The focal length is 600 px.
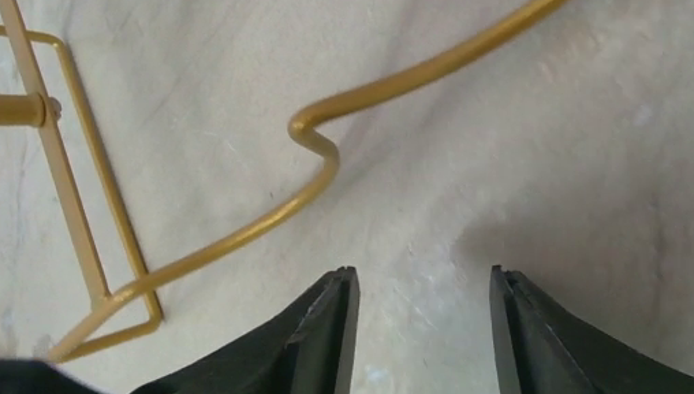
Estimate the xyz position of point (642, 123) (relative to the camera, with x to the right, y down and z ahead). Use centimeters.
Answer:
(6.6, -1.6, 12.4)

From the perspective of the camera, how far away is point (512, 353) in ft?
0.430

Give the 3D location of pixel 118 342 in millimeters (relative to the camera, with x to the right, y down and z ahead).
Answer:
(-103, 66, 291)

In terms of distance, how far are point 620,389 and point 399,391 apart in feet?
0.395

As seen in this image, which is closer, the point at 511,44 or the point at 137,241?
the point at 511,44

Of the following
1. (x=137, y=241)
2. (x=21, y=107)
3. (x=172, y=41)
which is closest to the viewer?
(x=21, y=107)

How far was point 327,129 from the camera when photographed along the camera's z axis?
19.2 cm

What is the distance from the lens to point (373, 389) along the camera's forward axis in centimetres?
19.0

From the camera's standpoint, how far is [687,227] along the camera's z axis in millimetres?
120

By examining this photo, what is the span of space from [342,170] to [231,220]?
6.1cm

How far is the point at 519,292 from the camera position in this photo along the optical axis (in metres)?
0.124

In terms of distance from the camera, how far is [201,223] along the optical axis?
245 millimetres

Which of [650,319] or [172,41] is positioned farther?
[172,41]

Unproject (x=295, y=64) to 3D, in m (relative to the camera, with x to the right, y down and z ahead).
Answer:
(-0.016, -0.044, 0.198)

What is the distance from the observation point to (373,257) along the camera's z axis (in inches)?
7.23

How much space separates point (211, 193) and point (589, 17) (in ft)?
0.517

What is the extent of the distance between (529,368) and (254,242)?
131mm

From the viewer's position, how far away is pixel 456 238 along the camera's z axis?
16.2cm

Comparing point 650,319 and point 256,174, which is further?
point 256,174

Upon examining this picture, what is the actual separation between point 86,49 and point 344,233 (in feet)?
0.584

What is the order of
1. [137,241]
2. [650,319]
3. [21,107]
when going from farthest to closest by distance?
[137,241] → [21,107] → [650,319]

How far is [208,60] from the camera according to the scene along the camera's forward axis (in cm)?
23.0

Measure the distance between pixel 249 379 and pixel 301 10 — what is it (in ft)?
0.463
